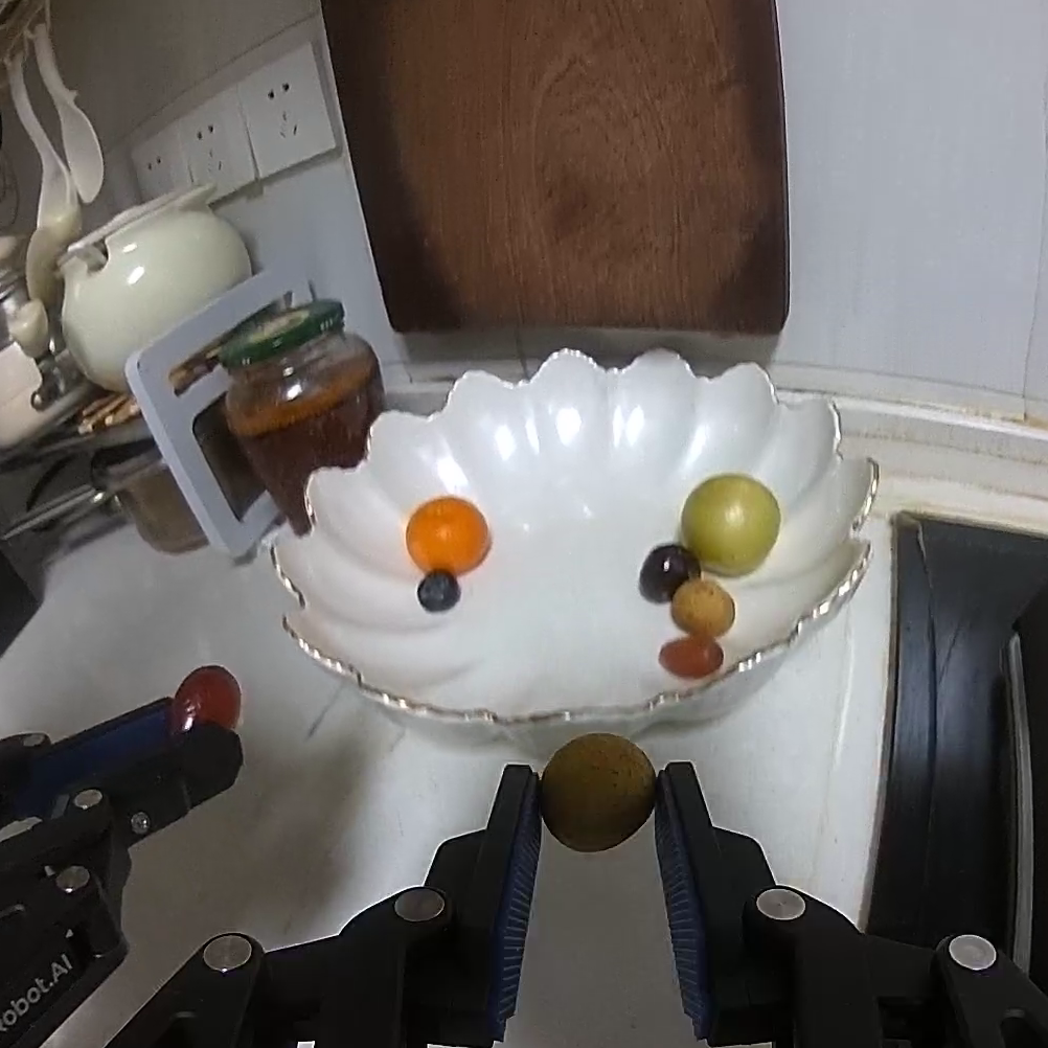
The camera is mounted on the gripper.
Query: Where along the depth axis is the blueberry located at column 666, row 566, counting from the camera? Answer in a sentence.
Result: Looking through the camera, the blueberry located at column 666, row 566 is about 12 in away.
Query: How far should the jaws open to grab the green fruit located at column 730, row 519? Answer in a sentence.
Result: The width across the green fruit located at column 730, row 519 works out to 2 in.
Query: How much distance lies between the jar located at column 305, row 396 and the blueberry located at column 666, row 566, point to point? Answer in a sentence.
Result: The segment joining the jar located at column 305, row 396 and the blueberry located at column 666, row 566 has a length of 9 in.
